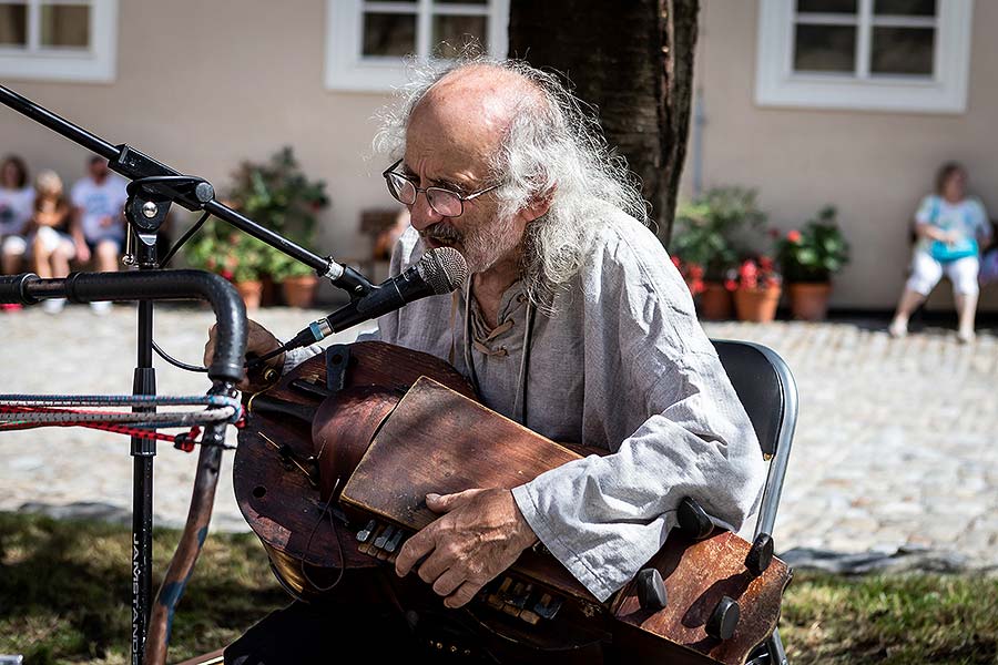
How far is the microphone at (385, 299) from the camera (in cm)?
215.8
